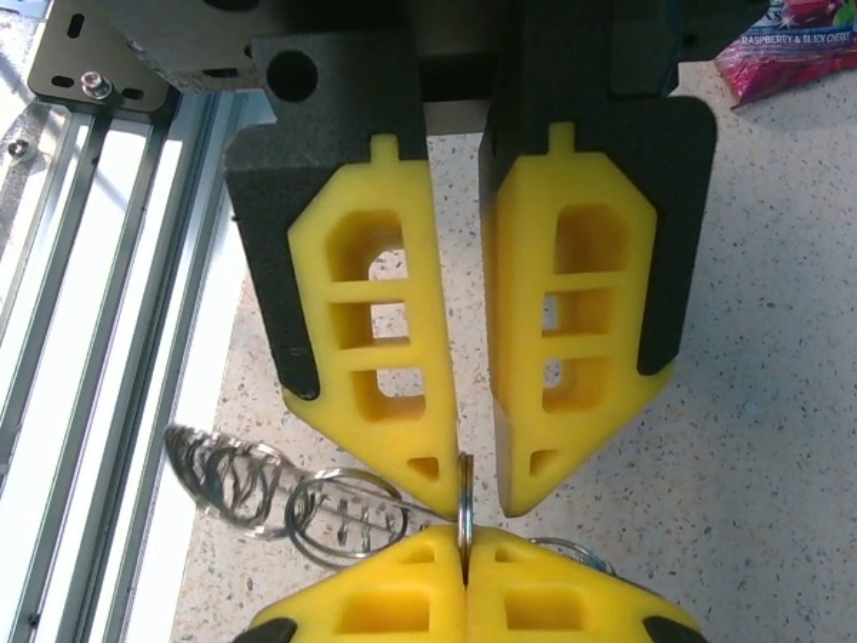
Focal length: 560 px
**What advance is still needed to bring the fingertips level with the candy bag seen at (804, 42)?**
around 32 centimetres

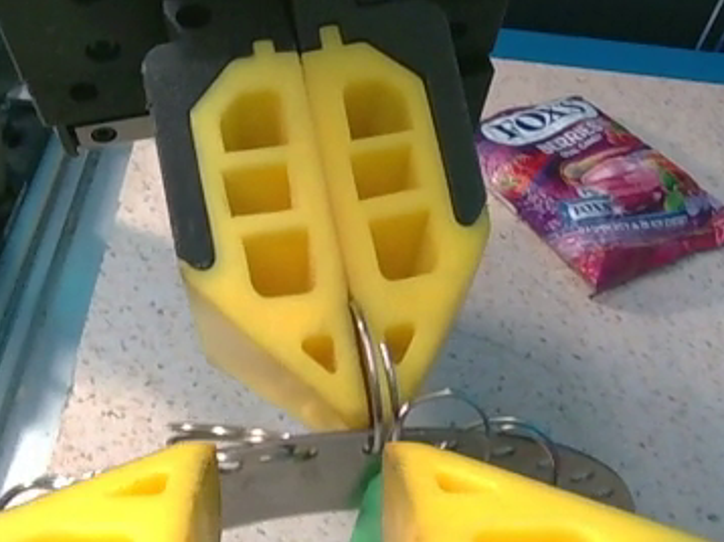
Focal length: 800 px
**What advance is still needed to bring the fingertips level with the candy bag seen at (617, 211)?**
around 35 centimetres

